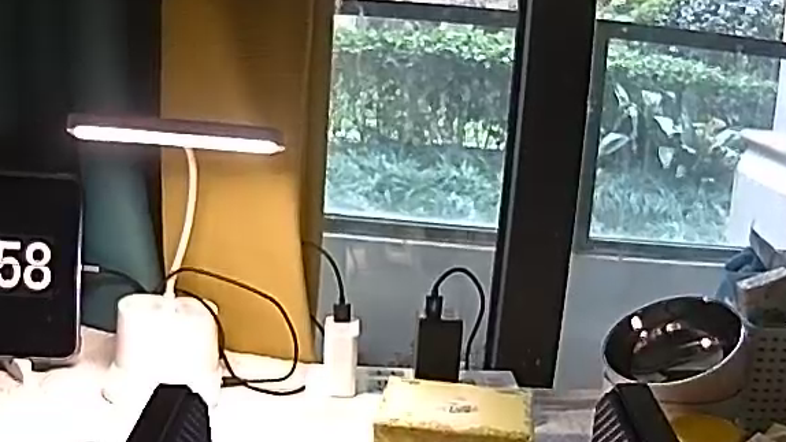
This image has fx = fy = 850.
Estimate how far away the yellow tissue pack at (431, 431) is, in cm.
62.3
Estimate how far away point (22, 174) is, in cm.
75.8
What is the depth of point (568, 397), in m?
0.769
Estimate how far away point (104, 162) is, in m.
0.757
